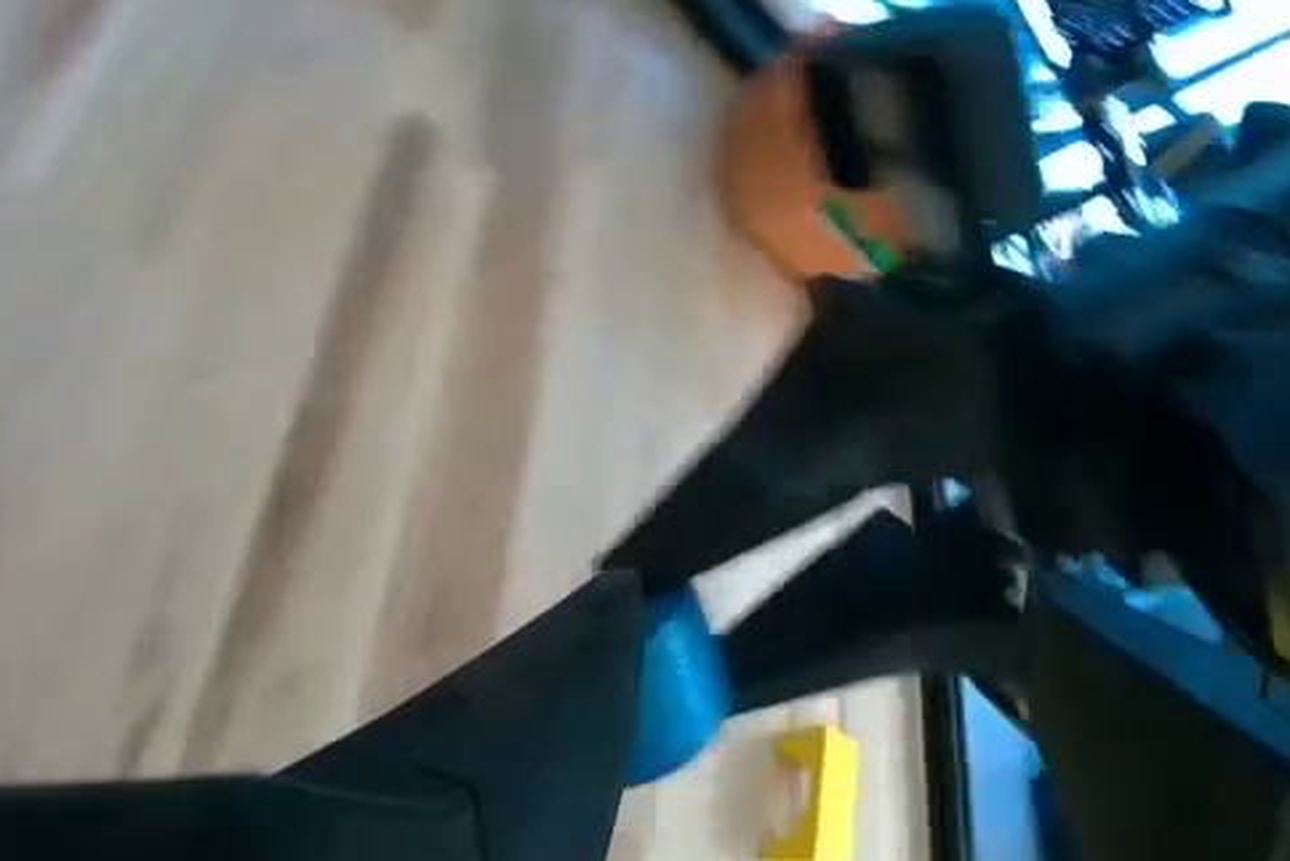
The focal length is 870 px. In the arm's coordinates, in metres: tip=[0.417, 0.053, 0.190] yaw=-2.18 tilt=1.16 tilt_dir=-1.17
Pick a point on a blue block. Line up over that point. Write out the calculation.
Blue block: pixel (680, 691)
Going straight down, the gripper lands at: (191, 777)
Gap right in the picture ~ 0.025 m
Gap up in the picture ~ 0.003 m
Picture right, in the arm's axes = (cos(yaw), sin(yaw)) = (cos(-2.18), sin(-2.18)) = (-0.572, -0.820)
Picture up, in the arm's axes = (-sin(yaw), cos(yaw)) = (0.820, -0.572)
Move = gap right * picture right + gap up * picture up = 0.025 * (-0.572, -0.820) + 0.003 * (0.820, -0.572) = (-0.012, -0.022) m
Target = tip + move = (0.417, 0.053) + (-0.012, -0.022) = (0.405, 0.031) m
Length of the move = sqrt((-0.012)**2 + (-0.022)**2) = 0.025 m
Already lined up (within 0.02 m)? 0.025 >= 0.02, so no
